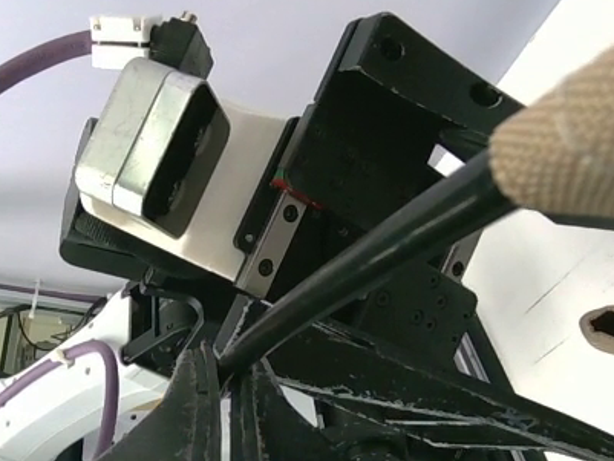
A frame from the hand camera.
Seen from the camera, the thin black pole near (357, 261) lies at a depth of 8.8 cm.
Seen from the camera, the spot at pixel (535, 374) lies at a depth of 48.8 cm.
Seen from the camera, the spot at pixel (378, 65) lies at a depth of 19.5 cm.
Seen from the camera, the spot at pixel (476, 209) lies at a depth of 7.4 cm.
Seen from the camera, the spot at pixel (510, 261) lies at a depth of 53.9 cm.
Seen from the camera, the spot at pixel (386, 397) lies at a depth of 18.7 cm.
